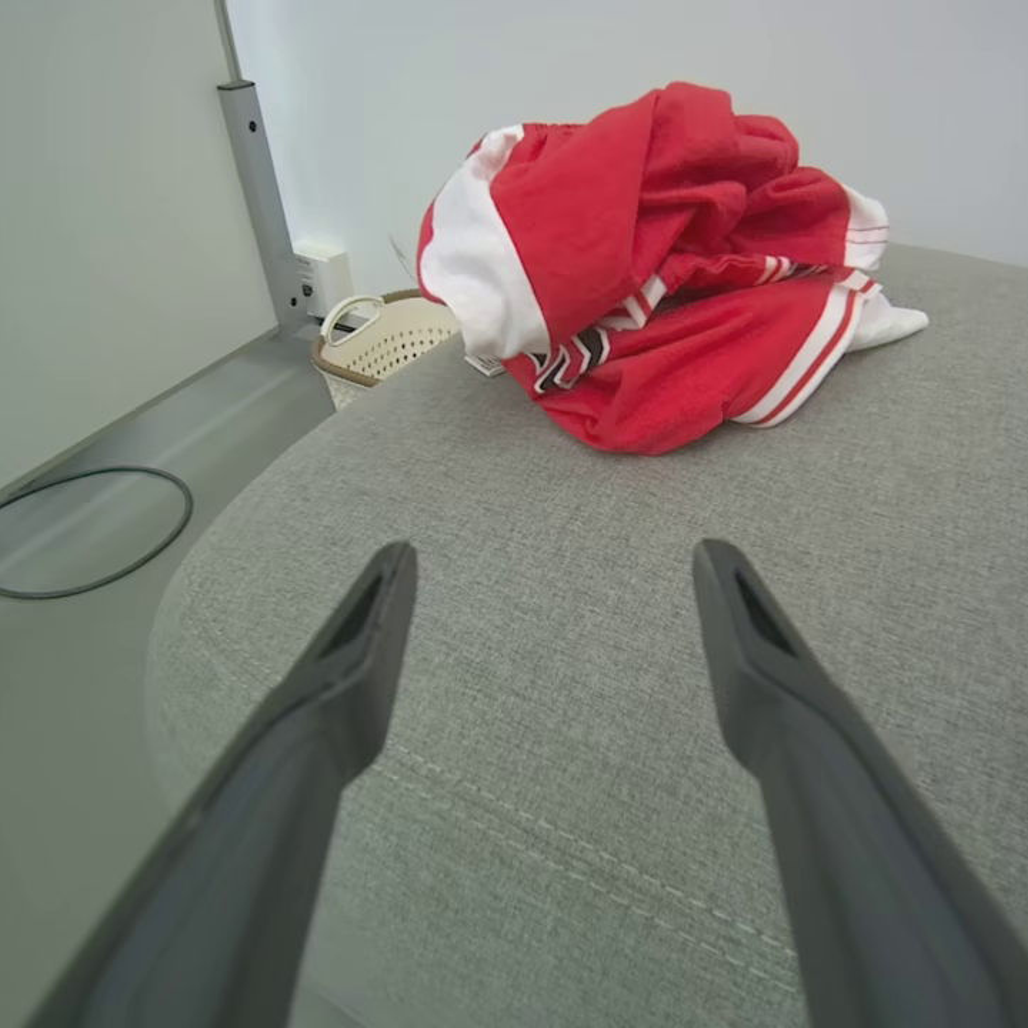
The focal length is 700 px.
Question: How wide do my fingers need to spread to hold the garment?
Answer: 11.7 centimetres

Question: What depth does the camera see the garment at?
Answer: 25.3 centimetres

